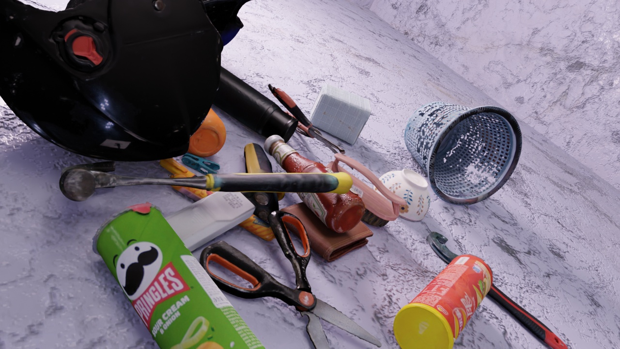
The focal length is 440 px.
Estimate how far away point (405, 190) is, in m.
0.815
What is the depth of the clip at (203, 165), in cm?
63.6
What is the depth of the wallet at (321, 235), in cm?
64.7
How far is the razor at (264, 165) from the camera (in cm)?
65.3
